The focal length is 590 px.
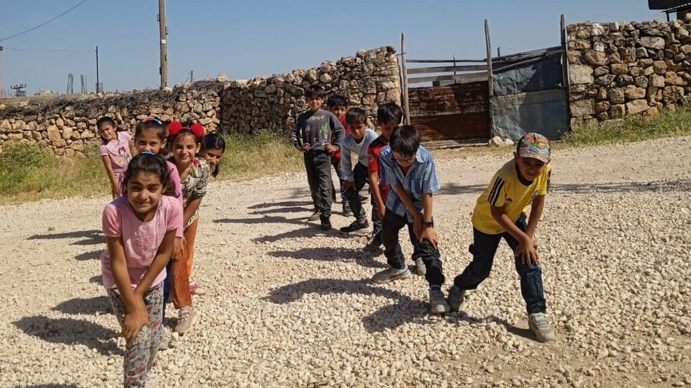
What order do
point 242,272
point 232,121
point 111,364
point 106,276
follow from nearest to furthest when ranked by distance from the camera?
point 106,276, point 111,364, point 242,272, point 232,121

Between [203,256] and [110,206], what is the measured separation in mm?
3099

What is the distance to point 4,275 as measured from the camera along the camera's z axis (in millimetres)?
5641

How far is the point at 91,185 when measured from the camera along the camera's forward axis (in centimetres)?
1164

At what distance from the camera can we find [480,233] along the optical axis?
3676 mm

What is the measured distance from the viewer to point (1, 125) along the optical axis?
14.9 m

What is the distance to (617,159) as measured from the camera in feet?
32.5

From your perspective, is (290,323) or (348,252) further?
(348,252)

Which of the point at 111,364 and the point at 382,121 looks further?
the point at 382,121

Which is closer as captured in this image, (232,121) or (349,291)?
(349,291)

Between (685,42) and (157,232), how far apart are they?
13671 millimetres

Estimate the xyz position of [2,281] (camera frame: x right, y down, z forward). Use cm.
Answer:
(-315, 80, 545)

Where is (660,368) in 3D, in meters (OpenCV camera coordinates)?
(1.61, 0.89, 3.03)

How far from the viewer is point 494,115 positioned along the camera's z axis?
539 inches

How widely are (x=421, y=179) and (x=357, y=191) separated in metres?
2.23

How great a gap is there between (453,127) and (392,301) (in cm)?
1028

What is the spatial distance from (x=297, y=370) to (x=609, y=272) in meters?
2.49

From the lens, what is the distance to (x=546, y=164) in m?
3.33

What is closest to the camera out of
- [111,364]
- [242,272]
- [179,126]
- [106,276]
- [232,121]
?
[106,276]

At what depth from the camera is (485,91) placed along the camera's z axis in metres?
13.8

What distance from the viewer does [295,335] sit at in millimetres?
3785

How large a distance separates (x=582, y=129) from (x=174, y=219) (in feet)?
38.7

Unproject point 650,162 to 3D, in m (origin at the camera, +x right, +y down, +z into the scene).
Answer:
(4.74, -0.49, 9.24)
